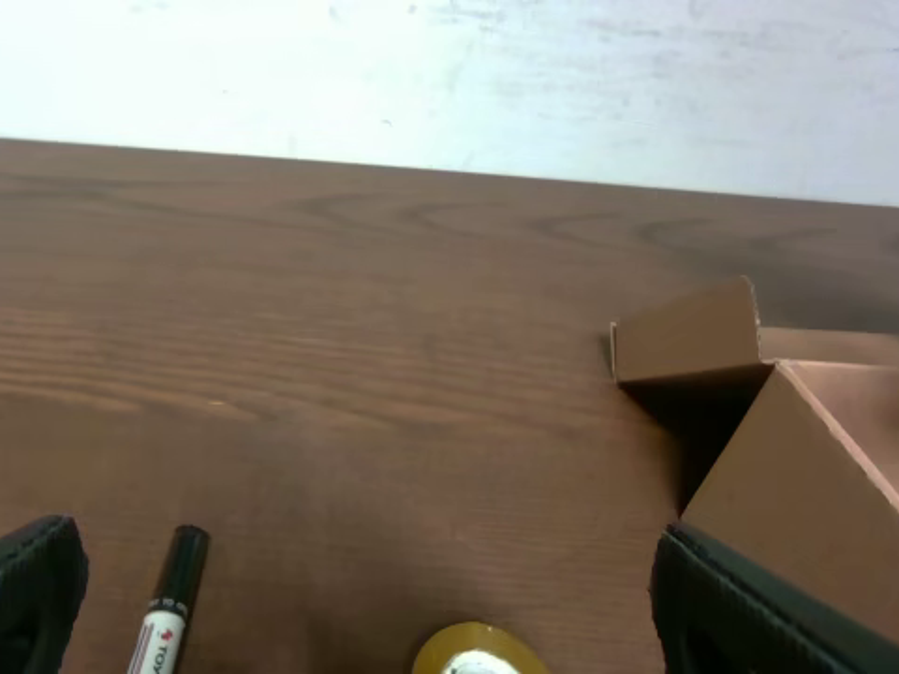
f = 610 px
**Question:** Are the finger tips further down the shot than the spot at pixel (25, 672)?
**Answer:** No.

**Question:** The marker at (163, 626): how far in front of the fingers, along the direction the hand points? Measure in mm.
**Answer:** 83 mm ahead.

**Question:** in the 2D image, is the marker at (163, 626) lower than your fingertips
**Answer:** Yes.

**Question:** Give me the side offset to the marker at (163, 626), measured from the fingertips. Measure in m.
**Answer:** It's 0.073 m left.

